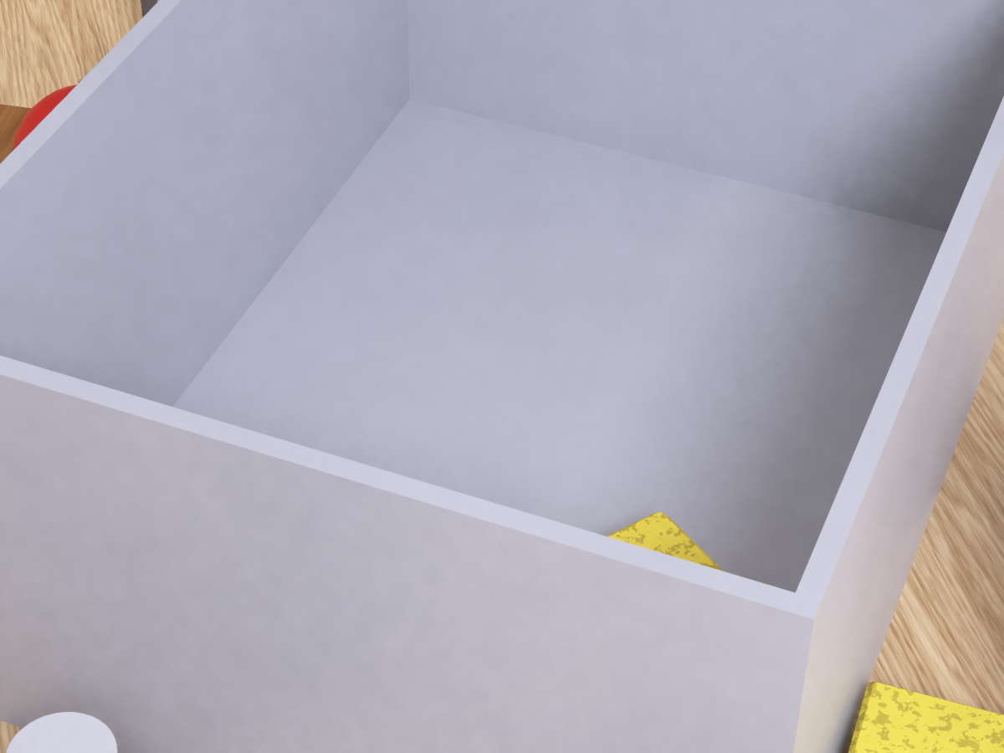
> Tell me if pixel (959,187) is nearer to the camera than 200 centimetres.
yes
> Tell me if pixel (729,325) is nearer to the camera than 190 centimetres.
yes
> Tell me if pixel (181,287) is nearer to the camera than 100 centimetres.
yes
> Tell me if pixel (14,55) is nearer to the camera than 200 centimetres.
yes
